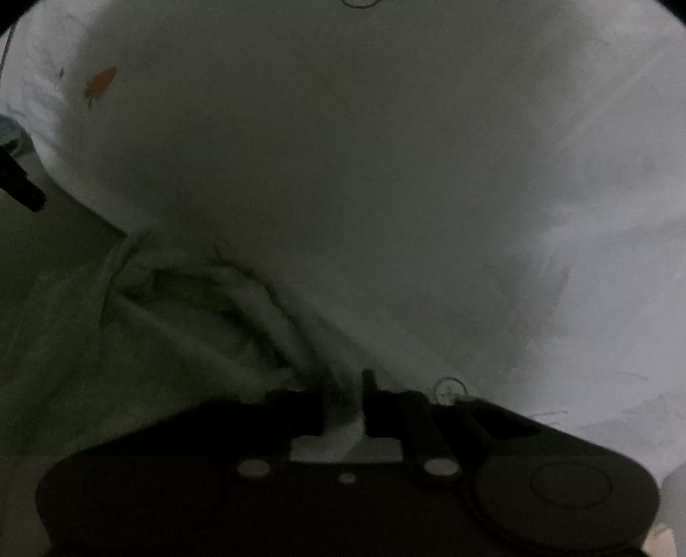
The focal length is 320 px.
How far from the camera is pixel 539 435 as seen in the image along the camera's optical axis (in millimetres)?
63

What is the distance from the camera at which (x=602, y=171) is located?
0.571 ft

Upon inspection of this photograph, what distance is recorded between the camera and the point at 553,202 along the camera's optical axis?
0.647 ft

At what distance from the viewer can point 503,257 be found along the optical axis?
22.5 centimetres

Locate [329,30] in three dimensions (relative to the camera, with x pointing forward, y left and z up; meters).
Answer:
(0.175, 0.016, 0.198)

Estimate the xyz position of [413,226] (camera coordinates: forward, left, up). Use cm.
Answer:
(23.0, -4.7, 5.2)

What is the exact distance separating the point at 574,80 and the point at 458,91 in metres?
0.100

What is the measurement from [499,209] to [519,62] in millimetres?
118

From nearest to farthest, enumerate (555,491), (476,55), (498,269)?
(555,491), (476,55), (498,269)

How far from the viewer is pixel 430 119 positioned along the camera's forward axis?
0.193 meters

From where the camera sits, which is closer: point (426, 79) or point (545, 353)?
point (426, 79)

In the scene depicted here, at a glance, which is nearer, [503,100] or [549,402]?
[503,100]

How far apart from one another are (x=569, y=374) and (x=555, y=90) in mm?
255

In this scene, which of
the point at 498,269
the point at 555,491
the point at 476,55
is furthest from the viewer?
the point at 498,269

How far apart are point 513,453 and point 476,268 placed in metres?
0.195

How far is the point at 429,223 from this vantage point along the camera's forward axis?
226 millimetres

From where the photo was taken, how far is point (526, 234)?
0.213m

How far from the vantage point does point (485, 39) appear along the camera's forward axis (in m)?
0.158

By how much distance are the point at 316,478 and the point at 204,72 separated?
29.3 centimetres

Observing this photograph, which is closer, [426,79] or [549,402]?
[426,79]

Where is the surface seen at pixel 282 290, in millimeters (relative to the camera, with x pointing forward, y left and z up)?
(261, 56, 5)

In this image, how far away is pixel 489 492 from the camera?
0.046m

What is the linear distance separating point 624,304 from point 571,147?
14.9 centimetres
